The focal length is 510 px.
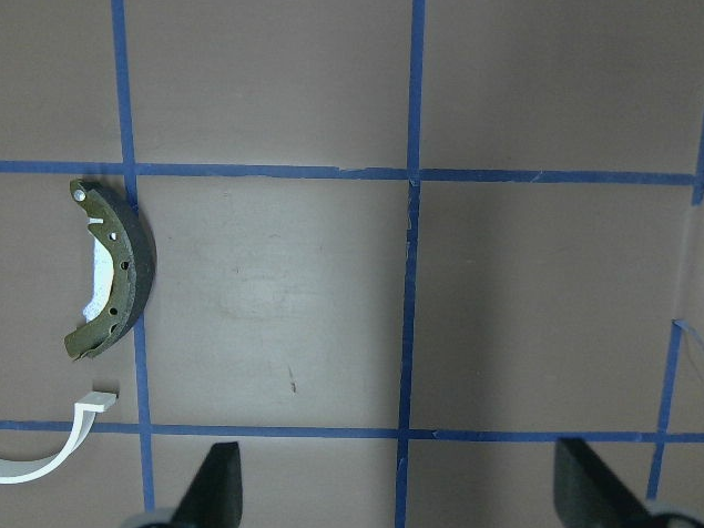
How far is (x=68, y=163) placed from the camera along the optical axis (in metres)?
0.432

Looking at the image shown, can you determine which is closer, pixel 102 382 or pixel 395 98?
pixel 395 98

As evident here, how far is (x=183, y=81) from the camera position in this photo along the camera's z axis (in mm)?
419

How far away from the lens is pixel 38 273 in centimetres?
45.0

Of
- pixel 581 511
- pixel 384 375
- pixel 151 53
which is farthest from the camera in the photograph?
pixel 384 375

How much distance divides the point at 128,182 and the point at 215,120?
92 millimetres

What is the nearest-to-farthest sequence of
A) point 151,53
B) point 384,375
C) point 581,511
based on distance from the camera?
point 581,511 → point 151,53 → point 384,375

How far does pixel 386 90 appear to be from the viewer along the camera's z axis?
0.419 m

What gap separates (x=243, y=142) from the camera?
0.428m

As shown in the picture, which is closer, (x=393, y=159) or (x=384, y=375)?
(x=393, y=159)

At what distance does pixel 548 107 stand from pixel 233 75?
0.845ft

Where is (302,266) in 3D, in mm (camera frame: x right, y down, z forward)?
(-43, 2, 448)

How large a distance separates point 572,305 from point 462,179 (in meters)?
0.149

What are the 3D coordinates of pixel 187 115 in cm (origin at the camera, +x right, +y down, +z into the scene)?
(-13.5, -12.2, 42.4)

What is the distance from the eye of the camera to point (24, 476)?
1.541 feet

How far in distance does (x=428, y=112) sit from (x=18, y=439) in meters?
0.478

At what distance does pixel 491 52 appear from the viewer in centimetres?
41.3

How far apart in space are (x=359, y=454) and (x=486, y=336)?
16.1 cm

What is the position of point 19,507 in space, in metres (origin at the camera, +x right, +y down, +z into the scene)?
(-0.322, 0.236, 0.495)

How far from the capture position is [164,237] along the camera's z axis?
1.456 feet

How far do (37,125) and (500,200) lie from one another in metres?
0.391

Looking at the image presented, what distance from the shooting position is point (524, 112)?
16.59 inches
